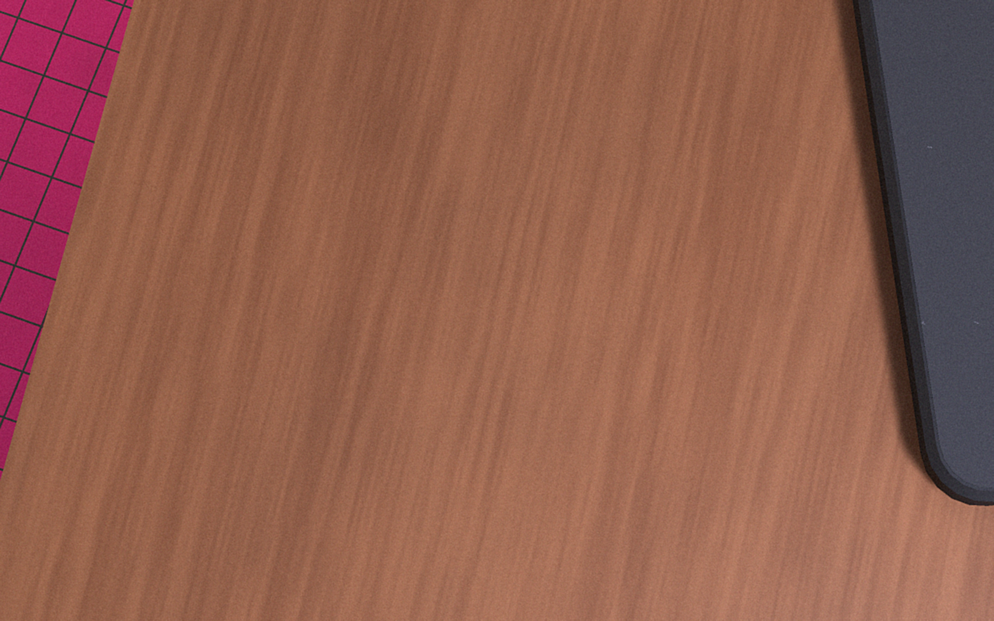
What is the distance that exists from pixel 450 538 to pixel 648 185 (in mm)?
69

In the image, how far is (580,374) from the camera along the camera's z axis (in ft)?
1.24

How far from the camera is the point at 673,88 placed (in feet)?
1.28

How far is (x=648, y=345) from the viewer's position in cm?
37.9

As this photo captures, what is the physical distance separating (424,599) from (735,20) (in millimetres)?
113

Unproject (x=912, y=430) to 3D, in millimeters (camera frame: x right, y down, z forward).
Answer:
(69, 20, 375)

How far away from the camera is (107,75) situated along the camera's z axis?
0.74m

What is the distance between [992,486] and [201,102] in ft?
0.48

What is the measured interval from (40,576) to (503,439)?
0.260 feet

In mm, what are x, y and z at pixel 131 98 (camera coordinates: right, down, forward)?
(-63, -37, 390)

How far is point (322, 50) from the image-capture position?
0.39 m

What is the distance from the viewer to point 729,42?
0.39m

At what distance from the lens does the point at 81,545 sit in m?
0.37

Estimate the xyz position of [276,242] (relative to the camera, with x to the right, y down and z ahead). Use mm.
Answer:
(-37, -12, 384)

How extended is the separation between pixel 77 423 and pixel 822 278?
12.7 centimetres

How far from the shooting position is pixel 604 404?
0.38 m

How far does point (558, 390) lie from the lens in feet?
1.24

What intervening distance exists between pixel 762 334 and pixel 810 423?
17mm
